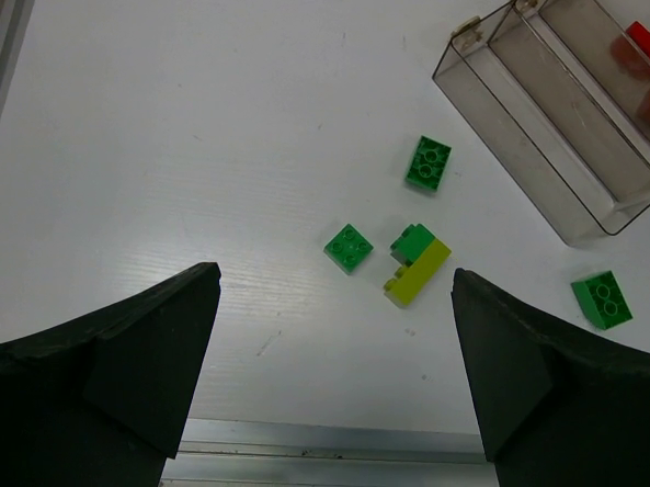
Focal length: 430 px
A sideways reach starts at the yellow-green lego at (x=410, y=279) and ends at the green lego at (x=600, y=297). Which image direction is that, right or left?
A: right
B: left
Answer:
A
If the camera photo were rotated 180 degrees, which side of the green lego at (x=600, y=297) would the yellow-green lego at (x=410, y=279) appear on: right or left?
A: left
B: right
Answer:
B
